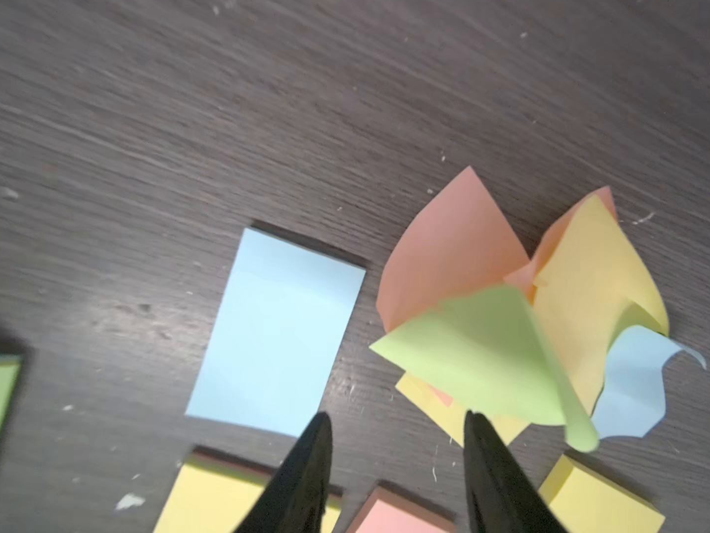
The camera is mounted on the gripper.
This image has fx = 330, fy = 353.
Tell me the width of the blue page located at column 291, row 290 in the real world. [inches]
Around 2.0 in across.
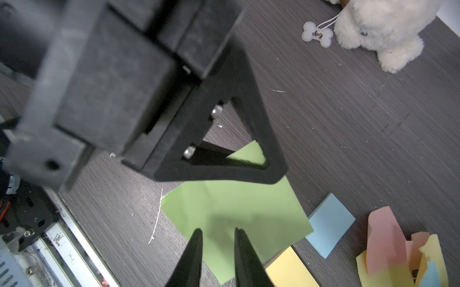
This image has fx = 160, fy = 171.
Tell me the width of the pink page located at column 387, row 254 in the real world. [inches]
Around 2.2 in across.
